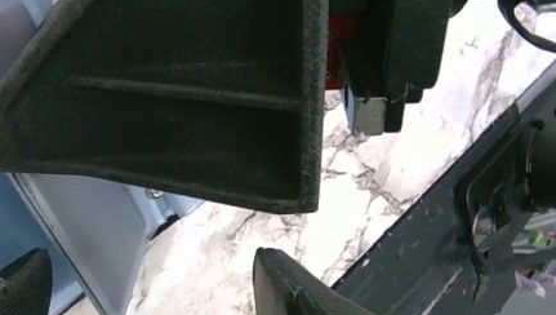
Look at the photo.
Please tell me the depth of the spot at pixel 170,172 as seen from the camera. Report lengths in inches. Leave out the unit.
4.4
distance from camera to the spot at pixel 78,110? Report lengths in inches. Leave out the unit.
4.3
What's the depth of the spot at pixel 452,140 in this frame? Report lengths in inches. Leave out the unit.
14.9
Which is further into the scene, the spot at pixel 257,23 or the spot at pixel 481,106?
spot at pixel 481,106
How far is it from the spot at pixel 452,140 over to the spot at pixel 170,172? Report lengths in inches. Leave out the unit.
11.6
